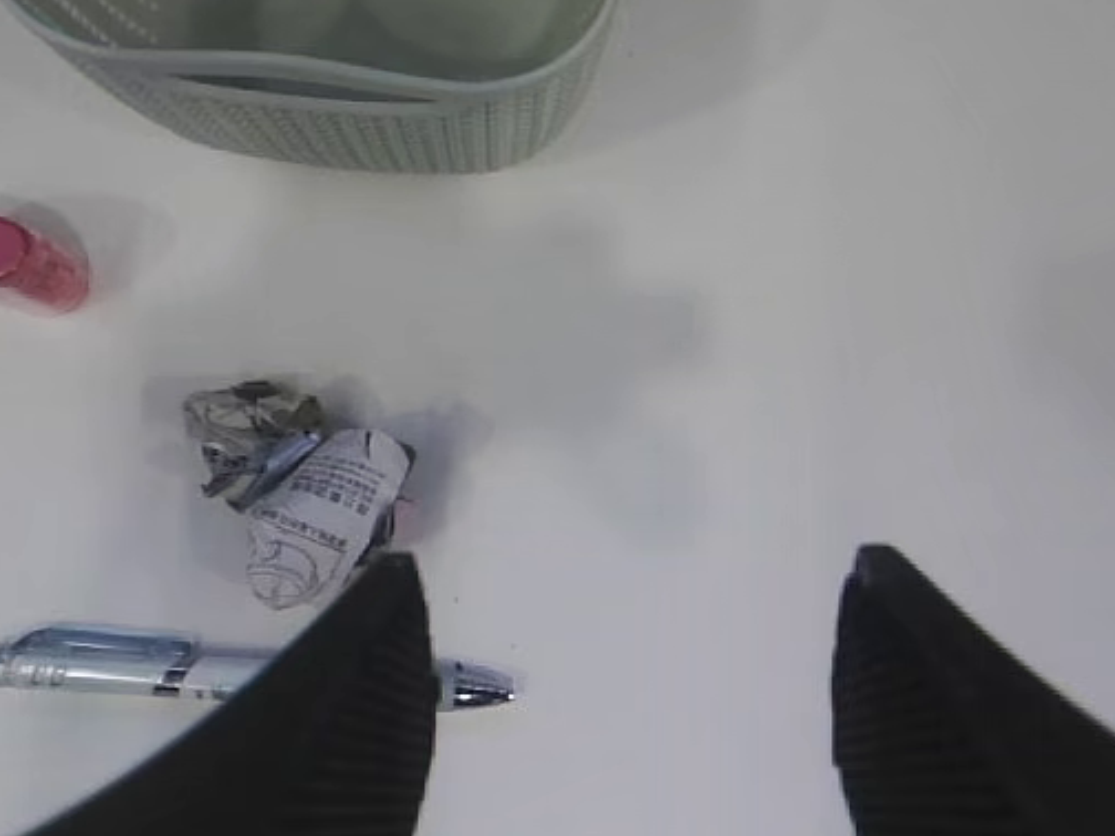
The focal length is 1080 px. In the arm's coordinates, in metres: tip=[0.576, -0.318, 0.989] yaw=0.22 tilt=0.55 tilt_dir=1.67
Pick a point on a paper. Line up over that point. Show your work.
Paper: at (293, 483)
Where the gripper would land: (567, 521)
Offset right in the picture ≈ -0.075 m
Offset up in the picture ≈ 0.012 m
Picture right, in the arm's axes = (cos(yaw), sin(yaw)) = (cos(0.22), sin(0.22)) = (0.976, 0.218)
Picture up, in the arm's axes = (-sin(yaw), cos(yaw)) = (-0.218, 0.976)
Move = offset right × picture right + offset up × picture up = -0.075 × (0.976, 0.218) + 0.012 × (-0.218, 0.976) = (-0.076, -0.005) m
Target = tip + move = (0.576, -0.318) + (-0.076, -0.005) = (0.500, -0.323) m
Distance to move = √((-0.076)² + (-0.005)²) = 0.076 m
Lined up before the move (within 0.02 m)? 0.076 ≥ 0.02, so no
